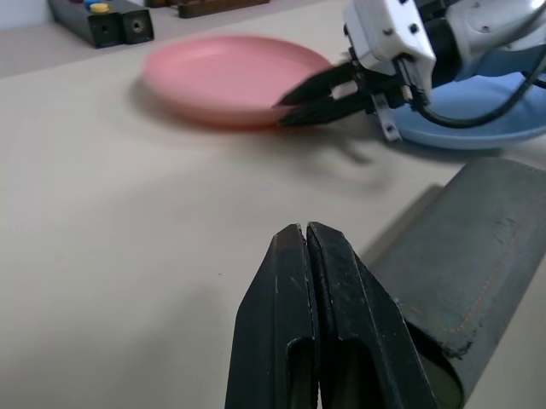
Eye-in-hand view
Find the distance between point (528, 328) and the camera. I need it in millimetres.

148

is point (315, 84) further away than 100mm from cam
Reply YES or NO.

YES.

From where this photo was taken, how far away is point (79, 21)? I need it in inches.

17.2

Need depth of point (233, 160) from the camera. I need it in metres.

0.247

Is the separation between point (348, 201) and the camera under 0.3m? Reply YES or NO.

YES.

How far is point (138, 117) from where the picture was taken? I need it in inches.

11.5

